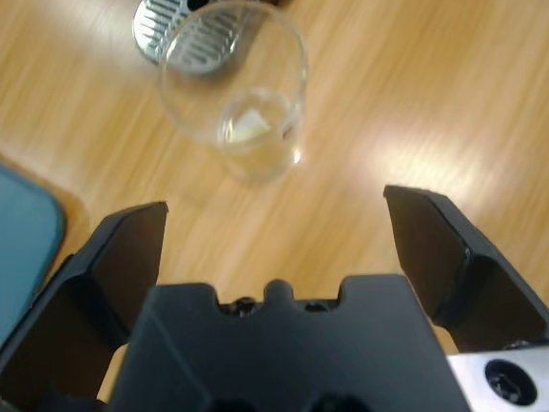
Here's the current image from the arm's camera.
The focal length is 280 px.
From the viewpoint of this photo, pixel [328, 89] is 213 millimeters away.
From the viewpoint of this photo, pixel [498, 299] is 67 millimeters away.
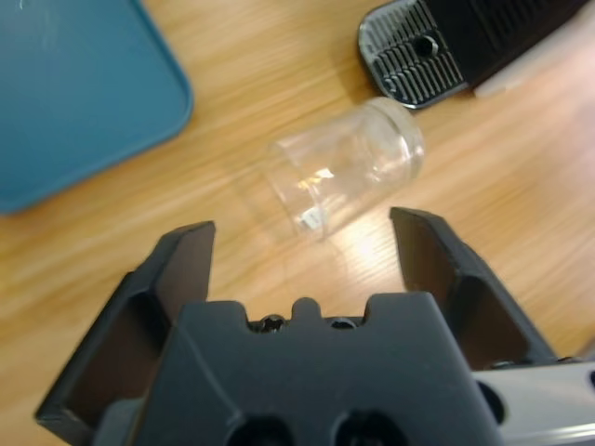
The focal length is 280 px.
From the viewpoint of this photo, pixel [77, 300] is 184 millimeters away.
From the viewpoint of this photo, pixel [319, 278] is 219 millimeters away.
